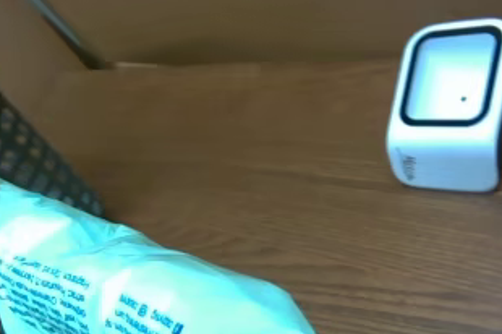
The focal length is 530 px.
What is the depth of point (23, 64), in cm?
103.9
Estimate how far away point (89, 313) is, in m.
0.102
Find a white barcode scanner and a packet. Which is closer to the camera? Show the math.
White barcode scanner: pixel (459, 65), depth ≈ 43.1 cm
Packet: pixel (141, 329), depth ≈ 9.2 cm
Depths: 9.2 < 43.1
Answer: packet
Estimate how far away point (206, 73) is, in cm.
77.1
